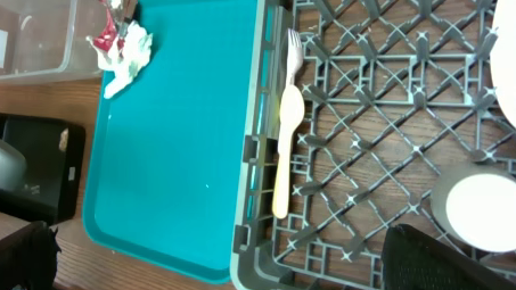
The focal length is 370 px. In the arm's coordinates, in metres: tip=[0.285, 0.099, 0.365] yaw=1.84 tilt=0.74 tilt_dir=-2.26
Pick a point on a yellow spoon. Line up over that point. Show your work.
Yellow spoon: at (292, 101)
Where the gripper would land: (371, 184)
Error right in the image ≈ -0.078 m
Error up in the image ≈ 0.094 m
Image right, in the arm's axes = (cos(yaw), sin(yaw)) = (cos(1.84), sin(1.84)) = (-0.266, 0.964)
Image up, in the arm's axes = (-sin(yaw), cos(yaw)) = (-0.964, -0.266)
Move = error right × image right + error up × image up = -0.078 × (-0.266, 0.964) + 0.094 × (-0.964, -0.266) = (-0.070, -0.100) m
Goal = tip + move = (0.285, 0.099) + (-0.070, -0.100) = (0.215, -0.001) m
Length of the move = √((-0.070)² + (-0.100)²) = 0.122 m
Lined up to begin with (within 0.02 m)? 0.122 ≥ 0.02, so no
